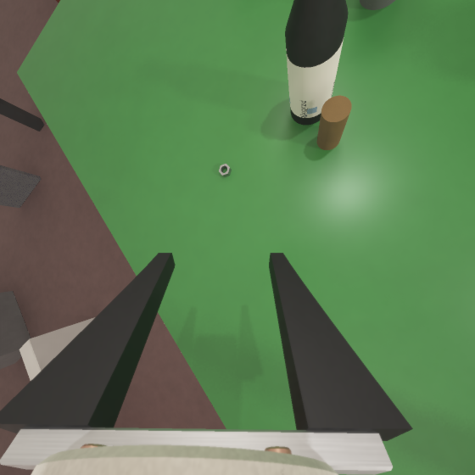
**Looking at the image, how far left or right of the fingertips is the bottle? In inches, please.**
2.9 right

**In this picture, the cylinder is left of the gripper or right?**
right

**Where is point column 159, row 104 left-right relative to the gripper fingers, and how far? In inches, please.**
5.4 left

